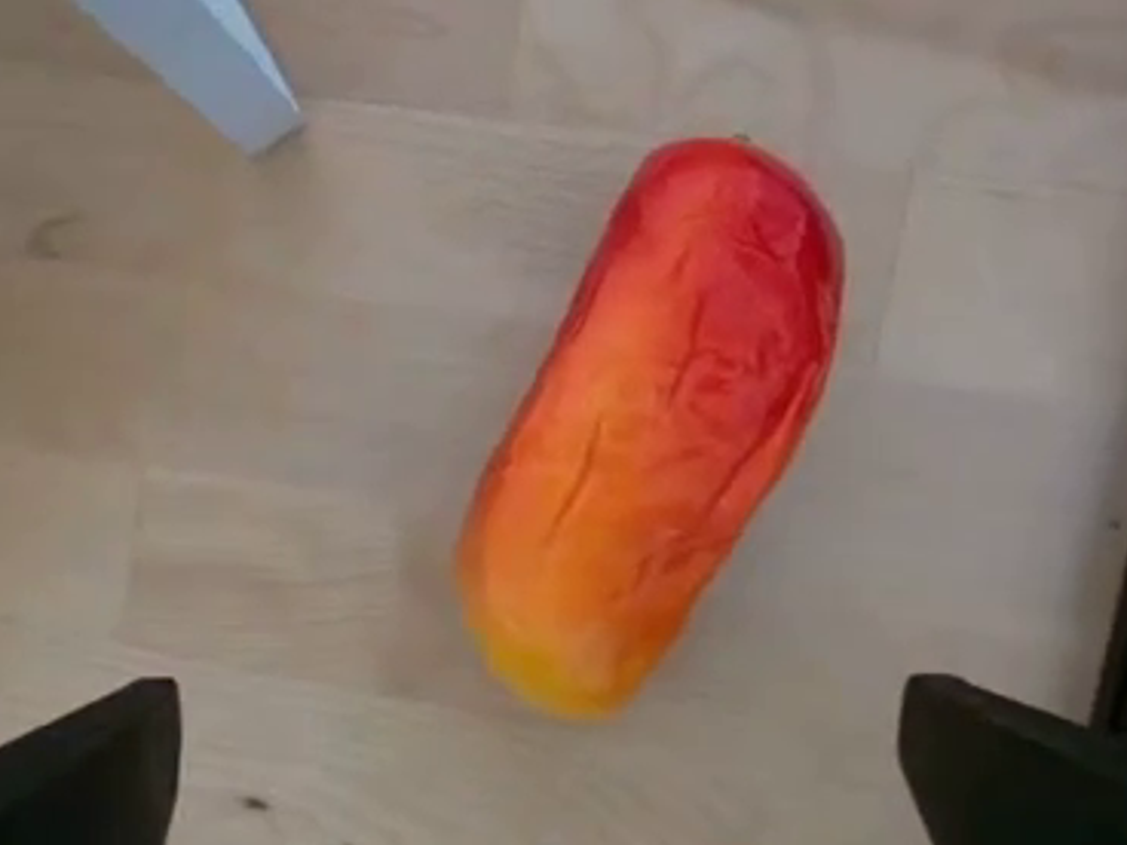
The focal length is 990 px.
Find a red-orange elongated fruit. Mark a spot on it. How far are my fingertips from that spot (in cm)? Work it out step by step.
Where the fingertips would meet: at (538, 713), depth ≈ 10.9 cm
Red-orange elongated fruit: at (666, 408), depth ≈ 18.5 cm
Forward = object depth - fingertip depth = 18.5 - 10.9 = 7.6 cm
Right of the fingertips ≈ 3.1 cm
Down from the fingertips ≈ -4.4 cm
Straight-line distance = sqrt(forward^2 + right^2 + down^2) = sqrt(7.6^2 + 3.1^2 + (-4.4)^2) = 9.3 cm
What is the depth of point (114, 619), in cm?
25.9
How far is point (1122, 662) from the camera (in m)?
0.214
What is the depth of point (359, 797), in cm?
25.2
